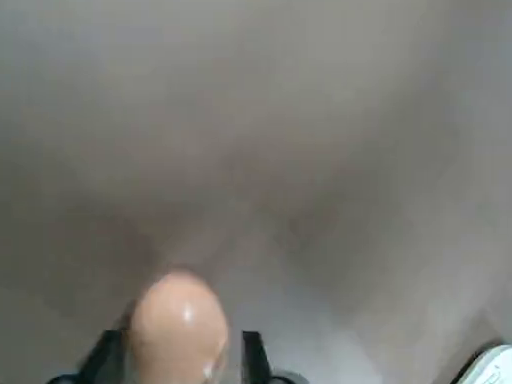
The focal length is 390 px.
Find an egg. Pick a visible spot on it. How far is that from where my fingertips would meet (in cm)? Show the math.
Where the fingertips would meet: at (184, 349), depth ≈ 15.6 cm
Egg: at (179, 333), depth ≈ 13.9 cm
Ahead = object depth − fingertip depth = 13.9 − 15.6 = -1.7 cm
Right of the fingertips ≈ -0.1 cm
Down from the fingertips ≈ -1.1 cm
Total distance = √(ahead² + right² + down²) = √((-1.7)² + (-0.1)² + (-1.1)²) = 2.0 cm
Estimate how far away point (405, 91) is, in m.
0.21
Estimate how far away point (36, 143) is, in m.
0.14
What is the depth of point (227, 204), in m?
0.18
